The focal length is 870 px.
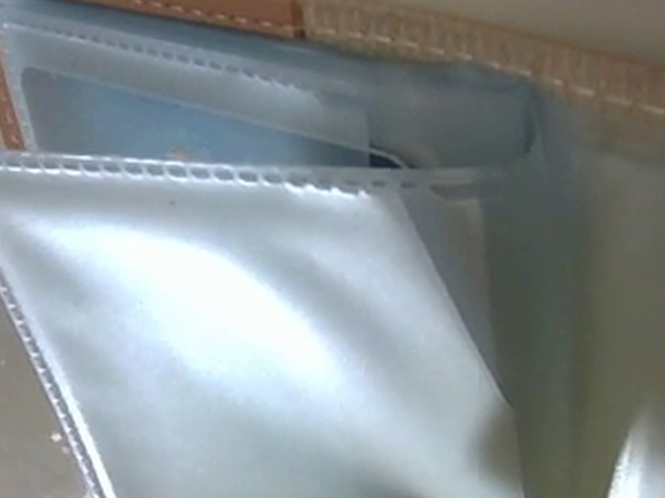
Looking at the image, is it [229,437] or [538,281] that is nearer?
[538,281]

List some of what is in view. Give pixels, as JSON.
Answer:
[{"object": "raised clear leaf", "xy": [255, 389]}]

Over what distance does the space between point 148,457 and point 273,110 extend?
0.186 ft

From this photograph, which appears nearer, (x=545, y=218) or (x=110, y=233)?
(x=545, y=218)

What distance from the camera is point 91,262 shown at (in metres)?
0.101

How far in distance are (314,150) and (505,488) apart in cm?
3.6

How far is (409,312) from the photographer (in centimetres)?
7.5

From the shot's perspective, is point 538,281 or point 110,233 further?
point 110,233

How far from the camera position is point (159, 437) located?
11.2 centimetres

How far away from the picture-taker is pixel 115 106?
0.317 feet

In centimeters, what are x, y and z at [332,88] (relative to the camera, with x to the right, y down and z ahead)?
(0.0, -1.4, 7.6)

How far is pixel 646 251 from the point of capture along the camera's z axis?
66 mm

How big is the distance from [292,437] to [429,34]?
46 millimetres

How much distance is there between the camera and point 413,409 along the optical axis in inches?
3.17

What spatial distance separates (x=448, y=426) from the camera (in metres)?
0.079

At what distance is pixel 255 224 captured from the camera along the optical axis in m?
0.080

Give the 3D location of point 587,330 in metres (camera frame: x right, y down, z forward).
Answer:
(0.021, 0.007, 0.070)

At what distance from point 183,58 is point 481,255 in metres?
0.037
